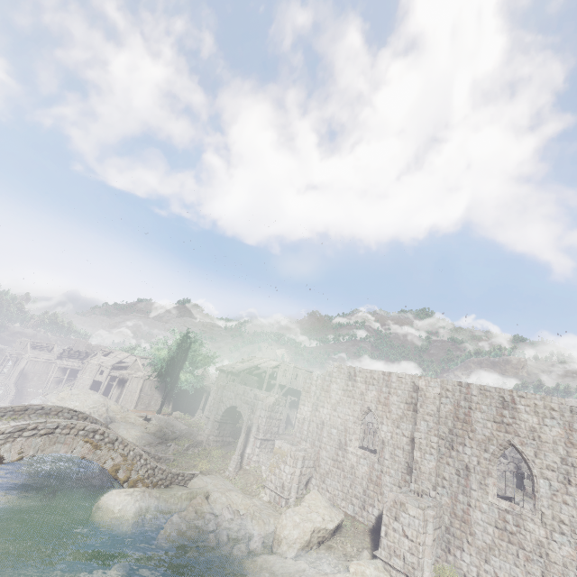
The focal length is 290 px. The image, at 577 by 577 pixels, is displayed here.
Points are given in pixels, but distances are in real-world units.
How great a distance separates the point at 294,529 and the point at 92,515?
38.4 feet

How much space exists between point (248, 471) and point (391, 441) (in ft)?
39.7

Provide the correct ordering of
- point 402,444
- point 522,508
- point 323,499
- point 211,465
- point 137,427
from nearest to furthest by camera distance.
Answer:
point 522,508
point 323,499
point 402,444
point 211,465
point 137,427

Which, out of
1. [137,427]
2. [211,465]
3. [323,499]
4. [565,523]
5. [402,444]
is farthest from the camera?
[137,427]

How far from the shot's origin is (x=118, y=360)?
2279 inches

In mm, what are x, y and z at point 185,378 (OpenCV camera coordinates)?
(-16012, 13914, 44750)

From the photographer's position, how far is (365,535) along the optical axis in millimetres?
17453

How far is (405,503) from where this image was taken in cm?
1513

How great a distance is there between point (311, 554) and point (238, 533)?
4.28 meters

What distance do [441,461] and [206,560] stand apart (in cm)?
1398

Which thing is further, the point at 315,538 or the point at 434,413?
the point at 434,413

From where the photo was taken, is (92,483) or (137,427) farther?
(137,427)

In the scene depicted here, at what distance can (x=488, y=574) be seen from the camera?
46.7 feet

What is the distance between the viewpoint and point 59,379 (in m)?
64.2

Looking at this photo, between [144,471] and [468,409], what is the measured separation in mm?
21096

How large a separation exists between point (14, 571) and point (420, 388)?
2206cm

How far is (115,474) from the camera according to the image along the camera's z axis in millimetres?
17766

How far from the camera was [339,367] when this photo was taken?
79.4 feet

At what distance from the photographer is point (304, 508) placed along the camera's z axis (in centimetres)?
1683

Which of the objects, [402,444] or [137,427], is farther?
[137,427]

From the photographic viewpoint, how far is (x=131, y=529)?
16.0m

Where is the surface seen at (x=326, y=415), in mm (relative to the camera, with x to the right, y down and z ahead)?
(3078, 10174, 23172)

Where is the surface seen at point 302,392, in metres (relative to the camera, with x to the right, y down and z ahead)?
(1.21, 9.05, 25.06)
